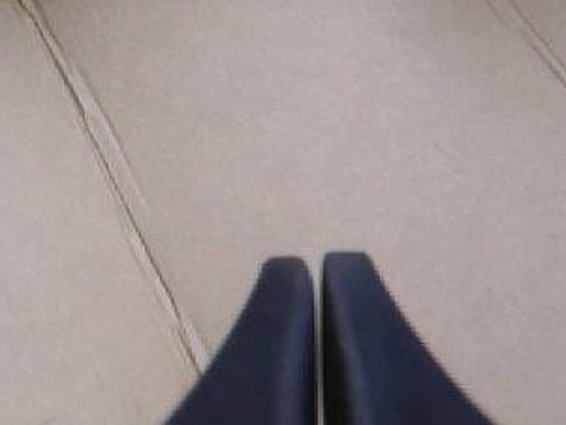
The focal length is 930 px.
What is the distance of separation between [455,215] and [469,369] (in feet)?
0.18

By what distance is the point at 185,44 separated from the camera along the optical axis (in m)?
0.38

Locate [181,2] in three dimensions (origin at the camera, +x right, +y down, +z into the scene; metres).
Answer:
(-0.043, -0.089, 0.387)

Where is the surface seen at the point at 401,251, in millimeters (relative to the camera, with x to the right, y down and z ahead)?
(43, 14, 345)

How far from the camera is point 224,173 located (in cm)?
35.8

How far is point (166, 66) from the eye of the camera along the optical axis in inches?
14.83

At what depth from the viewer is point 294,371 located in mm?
91

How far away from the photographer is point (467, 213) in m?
0.35

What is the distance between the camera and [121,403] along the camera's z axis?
31.7 centimetres

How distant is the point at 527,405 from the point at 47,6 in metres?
0.24

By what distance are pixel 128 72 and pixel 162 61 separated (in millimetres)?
14

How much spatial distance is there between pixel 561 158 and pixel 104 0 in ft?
0.65

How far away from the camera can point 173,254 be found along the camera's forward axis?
1.133 ft

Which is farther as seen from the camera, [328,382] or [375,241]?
[375,241]

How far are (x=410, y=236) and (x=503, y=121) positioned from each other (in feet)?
0.20

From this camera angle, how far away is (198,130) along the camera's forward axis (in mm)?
365

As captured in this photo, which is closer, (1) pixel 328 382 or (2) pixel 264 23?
(1) pixel 328 382

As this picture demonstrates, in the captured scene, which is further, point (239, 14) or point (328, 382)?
point (239, 14)

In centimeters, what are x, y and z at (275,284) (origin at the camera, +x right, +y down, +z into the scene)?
(-0.1, 0.8, 10.9)

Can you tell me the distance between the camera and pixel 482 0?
15.11 inches
